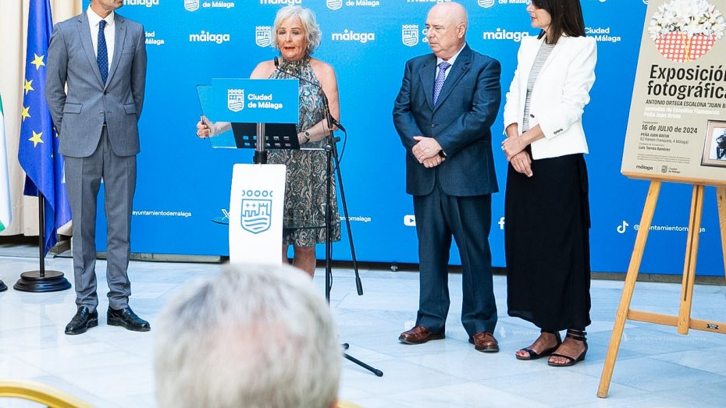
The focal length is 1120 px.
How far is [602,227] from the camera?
717cm

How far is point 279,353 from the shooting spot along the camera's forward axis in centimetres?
127

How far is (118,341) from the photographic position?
5.41 m

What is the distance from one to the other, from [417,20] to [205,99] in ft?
9.92

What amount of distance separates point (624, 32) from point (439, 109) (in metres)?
2.20

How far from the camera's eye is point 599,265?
718 centimetres

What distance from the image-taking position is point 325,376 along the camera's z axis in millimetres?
1322

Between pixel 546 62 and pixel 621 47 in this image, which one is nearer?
pixel 546 62

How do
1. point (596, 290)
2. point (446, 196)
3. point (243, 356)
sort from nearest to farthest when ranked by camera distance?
1. point (243, 356)
2. point (446, 196)
3. point (596, 290)

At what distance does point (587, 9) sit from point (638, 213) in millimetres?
1311

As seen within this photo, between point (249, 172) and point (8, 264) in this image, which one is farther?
point (8, 264)

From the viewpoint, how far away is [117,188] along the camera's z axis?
5.61 m

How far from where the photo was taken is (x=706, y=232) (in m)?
7.01

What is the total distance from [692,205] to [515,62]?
9.47 feet

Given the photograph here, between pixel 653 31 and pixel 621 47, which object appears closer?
pixel 653 31

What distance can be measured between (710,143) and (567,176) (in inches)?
29.6

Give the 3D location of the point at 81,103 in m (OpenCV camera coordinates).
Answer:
(-1.42, -0.51, 5.54)

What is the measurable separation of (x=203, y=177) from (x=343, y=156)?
984 millimetres

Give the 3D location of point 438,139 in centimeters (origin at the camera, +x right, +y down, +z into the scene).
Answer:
(35, -30, 522)

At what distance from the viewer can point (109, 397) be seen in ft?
14.6

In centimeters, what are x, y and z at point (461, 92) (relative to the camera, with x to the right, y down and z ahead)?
(46, -52, 523)

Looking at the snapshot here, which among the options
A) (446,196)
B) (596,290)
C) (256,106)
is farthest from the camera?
(596,290)

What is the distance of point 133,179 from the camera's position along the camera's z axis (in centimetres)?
567
